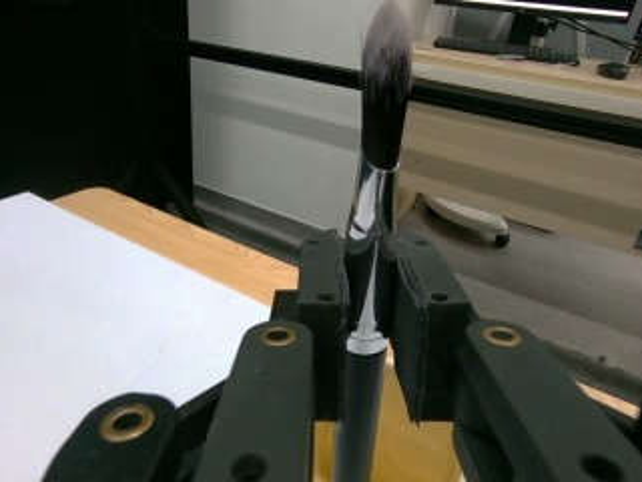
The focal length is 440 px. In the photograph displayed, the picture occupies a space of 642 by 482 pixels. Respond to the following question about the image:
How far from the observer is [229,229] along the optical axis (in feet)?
5.612

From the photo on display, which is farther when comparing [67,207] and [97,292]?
[67,207]

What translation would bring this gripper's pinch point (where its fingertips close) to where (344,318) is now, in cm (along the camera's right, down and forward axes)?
(-0.6, 0.7, -3.5)

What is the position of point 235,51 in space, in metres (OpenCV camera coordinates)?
(-0.232, -0.518, 1.189)

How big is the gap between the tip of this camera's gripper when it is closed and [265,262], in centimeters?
40.2

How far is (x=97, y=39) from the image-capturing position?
1287mm

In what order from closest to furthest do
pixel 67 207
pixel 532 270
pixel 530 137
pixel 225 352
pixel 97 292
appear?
pixel 225 352, pixel 97 292, pixel 67 207, pixel 530 137, pixel 532 270

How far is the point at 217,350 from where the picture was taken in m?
0.357

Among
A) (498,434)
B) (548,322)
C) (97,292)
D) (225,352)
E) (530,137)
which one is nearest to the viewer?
(498,434)

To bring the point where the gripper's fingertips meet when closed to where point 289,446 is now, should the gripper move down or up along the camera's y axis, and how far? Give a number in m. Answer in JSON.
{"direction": "down", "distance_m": 0.017}

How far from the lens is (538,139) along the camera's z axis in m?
1.155

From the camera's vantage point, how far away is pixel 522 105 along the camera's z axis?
866mm

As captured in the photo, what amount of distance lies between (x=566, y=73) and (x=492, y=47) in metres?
0.317

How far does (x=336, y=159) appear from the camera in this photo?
4.937 ft

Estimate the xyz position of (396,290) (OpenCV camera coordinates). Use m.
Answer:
(0.016, 0.010, 0.093)

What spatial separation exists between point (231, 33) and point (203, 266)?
3.912ft

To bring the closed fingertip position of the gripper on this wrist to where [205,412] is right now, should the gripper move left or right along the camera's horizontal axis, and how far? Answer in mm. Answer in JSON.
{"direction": "left", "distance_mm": 28}

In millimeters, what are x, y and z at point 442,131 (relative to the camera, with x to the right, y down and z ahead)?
(361, -325, 1289)

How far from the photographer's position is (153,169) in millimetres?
1552

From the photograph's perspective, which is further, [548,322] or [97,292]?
[548,322]

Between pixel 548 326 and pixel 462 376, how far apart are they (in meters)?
1.509

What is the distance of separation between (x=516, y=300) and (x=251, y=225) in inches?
40.17

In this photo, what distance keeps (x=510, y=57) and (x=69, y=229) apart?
1239 millimetres

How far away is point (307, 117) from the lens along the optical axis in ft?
4.904

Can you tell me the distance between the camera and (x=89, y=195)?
619 mm

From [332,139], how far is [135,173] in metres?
0.695
